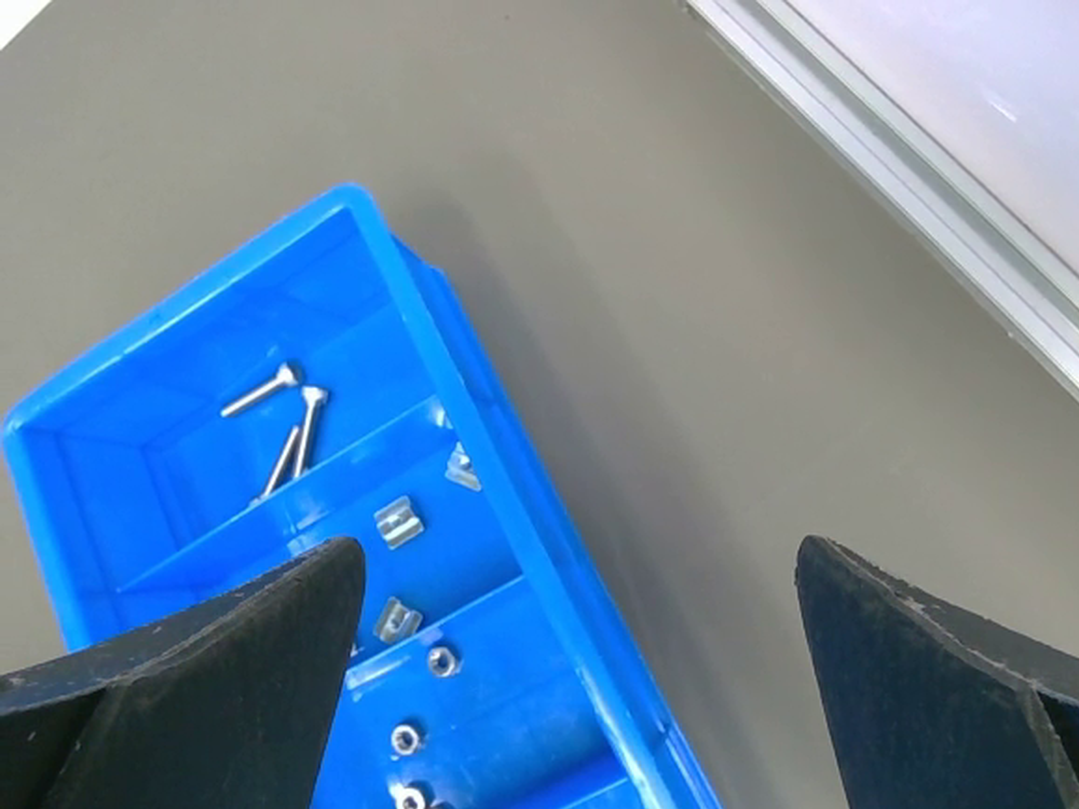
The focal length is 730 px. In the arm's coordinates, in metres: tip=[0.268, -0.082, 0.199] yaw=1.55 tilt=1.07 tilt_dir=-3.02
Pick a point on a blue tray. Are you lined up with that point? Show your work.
Blue tray: at (556, 763)
Going straight down, the gripper lands at: (685, 571)
Error right in the image ≈ -0.058 m
Error up in the image ≈ -0.086 m
Image right, in the arm's axes = (cos(yaw), sin(yaw)) = (cos(1.55), sin(1.55)) = (0.021, 1.000)
Image up, in the arm's axes = (-sin(yaw), cos(yaw)) = (-1.000, 0.021)
Move = error right * image right + error up * image up = -0.058 * (0.021, 1.000) + (-0.086) * (-1.000, 0.021) = (0.085, -0.060) m
New position = tip + move = (0.268, -0.082) + (0.085, -0.060) = (0.353, -0.142) m
Length of the move = sqrt(0.085^2 + (-0.060)^2) = 0.104 m
Lined up (within 0.02 m)? 0.104 >= 0.02, so no
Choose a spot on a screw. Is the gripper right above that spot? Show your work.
Screw: at (287, 373)
Going straight down, the gripper lands at: (685, 571)
Error right in the image ≈ -0.199 m
Error up in the image ≈ 0.098 m
Image right, in the arm's axes = (cos(yaw), sin(yaw)) = (cos(1.55), sin(1.55)) = (0.021, 1.000)
Image up, in the arm's axes = (-sin(yaw), cos(yaw)) = (-1.000, 0.021)
Move = error right * image right + error up * image up = -0.199 * (0.021, 1.000) + 0.098 * (-1.000, 0.021) = (-0.102, -0.197) m
New position = tip + move = (0.268, -0.082) + (-0.102, -0.197) = (0.166, -0.279) m
Length of the move = sqrt((-0.102)^2 + (-0.197)^2) = 0.222 m
Lined up (within 0.02 m)? 0.222 >= 0.02, so no
